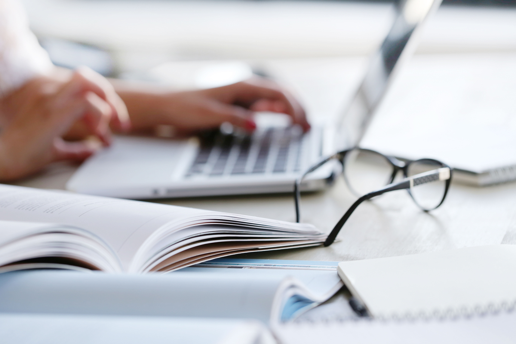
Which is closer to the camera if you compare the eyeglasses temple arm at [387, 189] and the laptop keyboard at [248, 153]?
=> Going with the eyeglasses temple arm.
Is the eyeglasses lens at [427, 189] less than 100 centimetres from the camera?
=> yes
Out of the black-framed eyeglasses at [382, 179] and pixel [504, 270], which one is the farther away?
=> The black-framed eyeglasses at [382, 179], I'd say.
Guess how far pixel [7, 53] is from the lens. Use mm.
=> Its depth is about 734 millimetres.
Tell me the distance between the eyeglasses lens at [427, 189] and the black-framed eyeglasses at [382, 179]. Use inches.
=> I'd say 2.2 inches.
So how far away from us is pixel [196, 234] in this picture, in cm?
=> The camera is 44.6 centimetres from pixel [196, 234].
